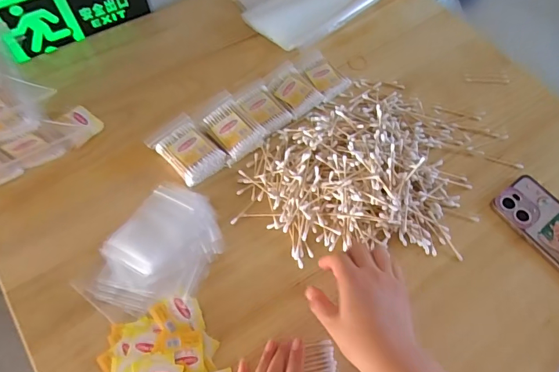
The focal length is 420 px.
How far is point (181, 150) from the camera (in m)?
0.54
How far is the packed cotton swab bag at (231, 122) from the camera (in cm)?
57.3
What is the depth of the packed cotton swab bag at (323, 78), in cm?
64.2
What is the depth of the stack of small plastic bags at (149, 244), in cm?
49.3
